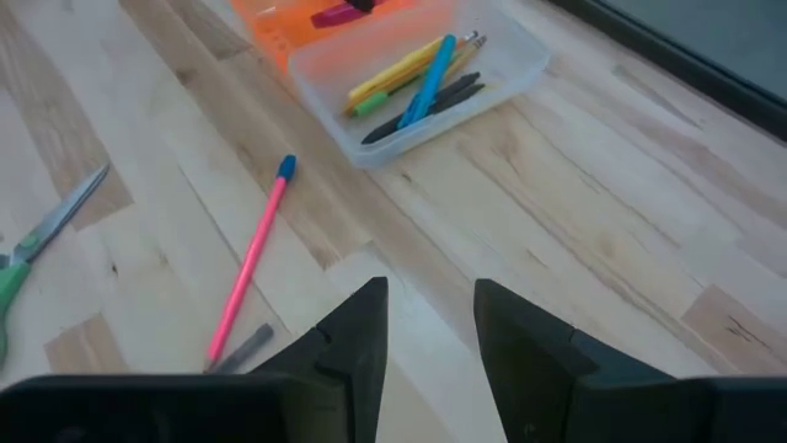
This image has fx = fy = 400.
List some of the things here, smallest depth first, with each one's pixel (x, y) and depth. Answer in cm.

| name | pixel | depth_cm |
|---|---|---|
| blue pen | [421, 102] | 34.6 |
| black pen | [459, 97] | 37.7 |
| black pen | [465, 83] | 38.3 |
| clear plastic container | [324, 71] | 38.8 |
| yellow pencil | [413, 73] | 38.8 |
| yellow pencil | [423, 55] | 39.6 |
| yellow pencil | [469, 52] | 41.0 |

